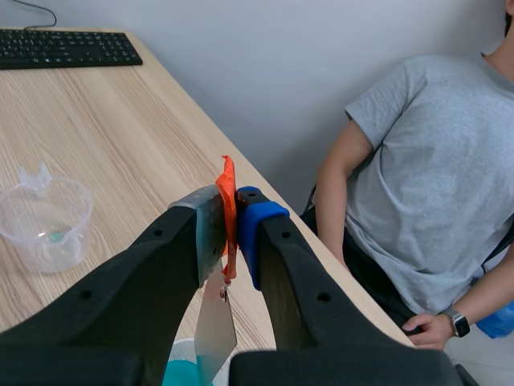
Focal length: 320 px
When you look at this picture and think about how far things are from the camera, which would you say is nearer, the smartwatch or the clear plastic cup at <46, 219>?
Pretty sure it's the clear plastic cup.

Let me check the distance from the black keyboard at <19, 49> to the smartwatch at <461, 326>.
My estimate is 109.4 centimeters.

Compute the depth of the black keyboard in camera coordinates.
It's roughly 59.2 centimeters from the lens.

